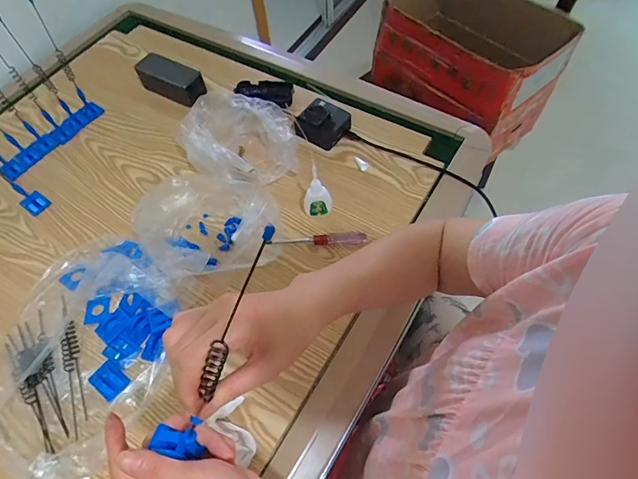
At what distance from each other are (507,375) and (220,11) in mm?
1586

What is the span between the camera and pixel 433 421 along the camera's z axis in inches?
14.12

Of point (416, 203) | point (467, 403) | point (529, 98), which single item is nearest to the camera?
point (467, 403)

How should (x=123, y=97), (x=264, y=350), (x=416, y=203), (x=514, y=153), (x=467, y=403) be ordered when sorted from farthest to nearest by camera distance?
(x=514, y=153)
(x=123, y=97)
(x=416, y=203)
(x=467, y=403)
(x=264, y=350)

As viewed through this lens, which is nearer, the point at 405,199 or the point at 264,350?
the point at 264,350

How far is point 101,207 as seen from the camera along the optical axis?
2.222ft

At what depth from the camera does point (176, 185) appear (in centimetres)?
62.2

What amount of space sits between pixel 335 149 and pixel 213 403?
52.2 cm

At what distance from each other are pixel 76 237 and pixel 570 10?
1304 millimetres

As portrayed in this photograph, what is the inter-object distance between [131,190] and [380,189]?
1.373 ft

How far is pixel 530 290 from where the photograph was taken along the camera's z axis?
321 mm

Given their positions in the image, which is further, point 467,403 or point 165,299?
point 165,299

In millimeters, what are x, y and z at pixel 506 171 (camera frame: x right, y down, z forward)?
(667, -241, 1451)

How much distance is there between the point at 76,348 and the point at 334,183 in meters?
0.45

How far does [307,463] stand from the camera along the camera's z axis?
49.0cm

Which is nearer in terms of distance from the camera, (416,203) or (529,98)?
(416,203)

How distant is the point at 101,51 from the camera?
89.1 centimetres

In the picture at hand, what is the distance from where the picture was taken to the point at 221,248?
625 mm

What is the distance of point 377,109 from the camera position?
2.526ft

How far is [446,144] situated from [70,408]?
70.7 cm

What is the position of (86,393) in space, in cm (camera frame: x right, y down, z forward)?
(-29.6, 19.6, 51.9)

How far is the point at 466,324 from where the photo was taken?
16.97 inches

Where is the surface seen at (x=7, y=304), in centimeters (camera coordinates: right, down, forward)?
(-45.6, 9.4, 59.7)
